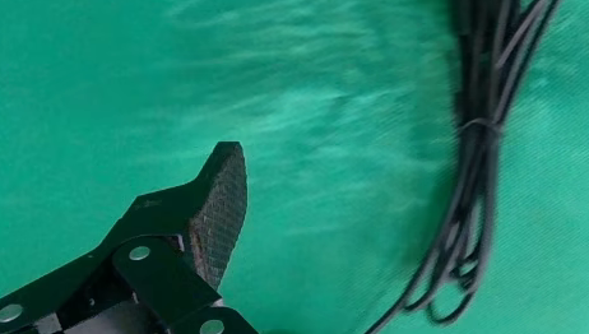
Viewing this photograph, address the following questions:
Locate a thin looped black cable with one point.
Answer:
(491, 112)

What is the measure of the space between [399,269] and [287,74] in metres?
0.083

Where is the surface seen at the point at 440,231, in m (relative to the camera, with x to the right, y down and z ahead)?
(0.052, 0.023, 0.194)

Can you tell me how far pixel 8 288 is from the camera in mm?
207

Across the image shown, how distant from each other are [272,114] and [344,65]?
0.029 meters

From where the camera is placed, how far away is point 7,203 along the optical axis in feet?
0.644

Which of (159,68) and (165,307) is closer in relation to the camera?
(165,307)

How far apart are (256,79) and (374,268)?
0.266 ft

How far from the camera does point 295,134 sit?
0.187m

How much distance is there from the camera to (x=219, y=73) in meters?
0.180

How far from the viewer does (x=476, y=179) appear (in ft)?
0.613

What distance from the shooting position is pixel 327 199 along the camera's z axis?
7.70 inches

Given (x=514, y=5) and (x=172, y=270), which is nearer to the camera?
(x=172, y=270)

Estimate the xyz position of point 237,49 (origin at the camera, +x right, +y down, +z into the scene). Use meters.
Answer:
(-0.017, -0.037, 0.178)

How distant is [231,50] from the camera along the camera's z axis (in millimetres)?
178

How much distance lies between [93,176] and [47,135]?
18mm

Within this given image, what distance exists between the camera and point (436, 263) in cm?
20.0

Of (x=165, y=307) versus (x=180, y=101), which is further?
(x=180, y=101)
